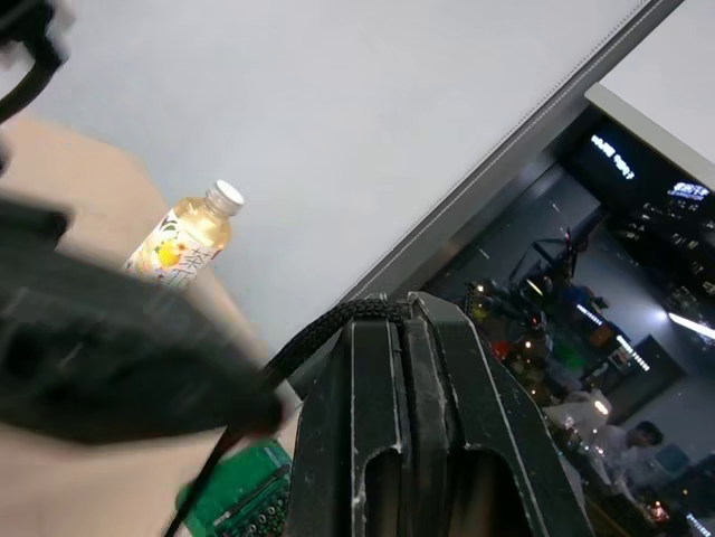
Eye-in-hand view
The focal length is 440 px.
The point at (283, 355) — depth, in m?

Somewhere near 0.089 m.

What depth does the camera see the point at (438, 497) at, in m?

It's about 0.061 m away.

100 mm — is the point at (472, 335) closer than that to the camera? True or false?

true

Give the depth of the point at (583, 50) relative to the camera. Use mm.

It's roughly 652 mm from the lens.

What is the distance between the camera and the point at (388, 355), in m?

It's about 0.072 m away.

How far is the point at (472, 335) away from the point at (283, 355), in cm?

I'd say 3.8 cm.

